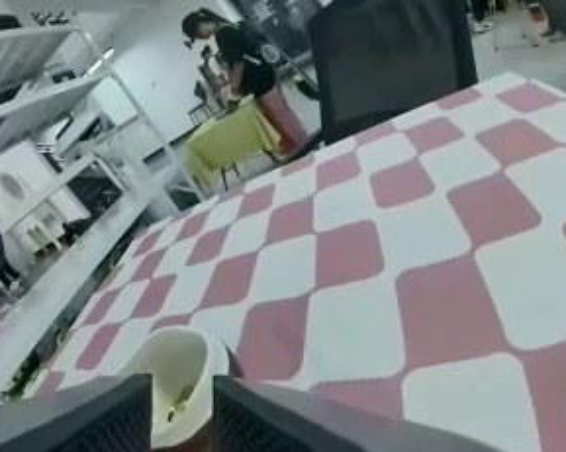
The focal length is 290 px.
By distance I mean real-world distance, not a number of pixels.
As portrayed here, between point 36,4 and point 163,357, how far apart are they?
346.8 centimetres

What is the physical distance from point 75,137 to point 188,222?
1.36 m

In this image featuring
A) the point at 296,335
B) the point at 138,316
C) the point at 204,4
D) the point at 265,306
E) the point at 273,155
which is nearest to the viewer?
the point at 296,335

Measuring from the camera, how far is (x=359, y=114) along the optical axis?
0.86m

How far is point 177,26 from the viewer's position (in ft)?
14.65

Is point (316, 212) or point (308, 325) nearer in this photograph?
point (308, 325)

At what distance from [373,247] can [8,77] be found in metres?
2.38

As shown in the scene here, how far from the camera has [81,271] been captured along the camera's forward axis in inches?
42.60

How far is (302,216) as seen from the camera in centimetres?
38.8

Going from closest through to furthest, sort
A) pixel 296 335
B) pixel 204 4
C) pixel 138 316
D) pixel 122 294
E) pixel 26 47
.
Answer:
1. pixel 296 335
2. pixel 138 316
3. pixel 122 294
4. pixel 26 47
5. pixel 204 4

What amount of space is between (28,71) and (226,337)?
2.45m

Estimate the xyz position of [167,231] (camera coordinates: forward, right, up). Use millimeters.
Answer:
(569, -232, -12)

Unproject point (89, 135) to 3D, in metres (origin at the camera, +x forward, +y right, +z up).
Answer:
(1.438, -1.103, 0.556)

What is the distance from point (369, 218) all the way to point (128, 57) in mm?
5915

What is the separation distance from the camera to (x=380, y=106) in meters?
0.80

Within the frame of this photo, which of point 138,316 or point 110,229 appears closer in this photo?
point 138,316

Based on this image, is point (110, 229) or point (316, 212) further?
point (110, 229)

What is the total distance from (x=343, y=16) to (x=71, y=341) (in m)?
1.02

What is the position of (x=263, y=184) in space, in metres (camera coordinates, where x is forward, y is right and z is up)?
(0.528, -0.033, 0.073)

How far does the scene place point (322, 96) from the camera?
911 mm

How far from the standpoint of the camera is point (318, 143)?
0.96m

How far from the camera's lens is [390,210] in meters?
0.32

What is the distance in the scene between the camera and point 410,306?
22.5 cm
